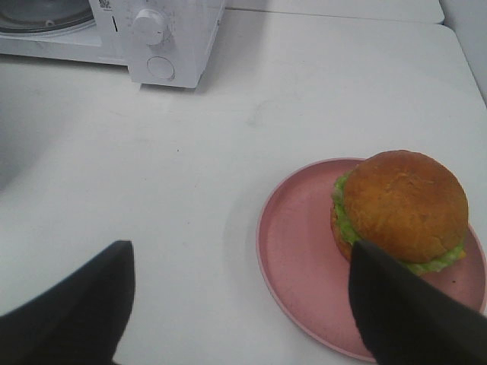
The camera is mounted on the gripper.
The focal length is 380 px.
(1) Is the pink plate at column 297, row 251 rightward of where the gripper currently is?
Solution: yep
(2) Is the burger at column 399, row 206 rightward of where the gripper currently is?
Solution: yep
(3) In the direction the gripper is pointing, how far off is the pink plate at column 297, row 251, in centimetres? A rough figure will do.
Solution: 21 cm
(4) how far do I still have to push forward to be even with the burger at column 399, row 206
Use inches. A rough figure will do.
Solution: 7 in
